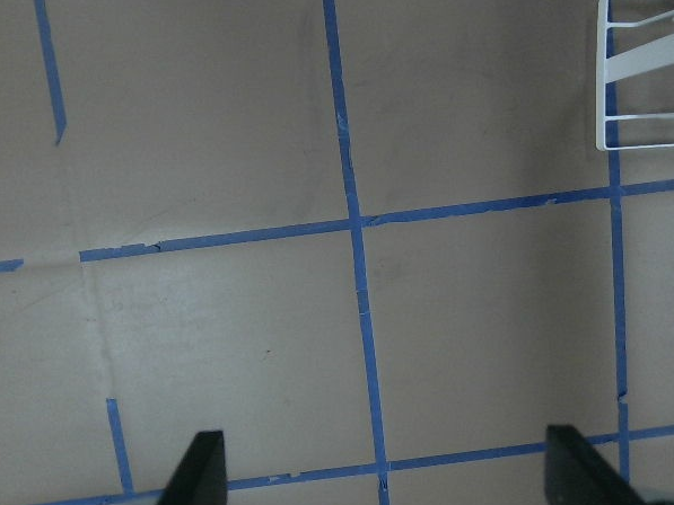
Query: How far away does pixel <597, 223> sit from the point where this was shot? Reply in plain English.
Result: Around 47.4cm.
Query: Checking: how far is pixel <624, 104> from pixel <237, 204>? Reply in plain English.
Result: About 35.7cm apart.
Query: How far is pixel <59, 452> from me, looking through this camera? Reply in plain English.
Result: 50.6cm or so.
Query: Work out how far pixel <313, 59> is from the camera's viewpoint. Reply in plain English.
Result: Around 45.1cm.
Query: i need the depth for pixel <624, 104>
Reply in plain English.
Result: The depth is 45.7cm.
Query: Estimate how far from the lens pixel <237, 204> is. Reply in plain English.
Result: Roughly 47.0cm.
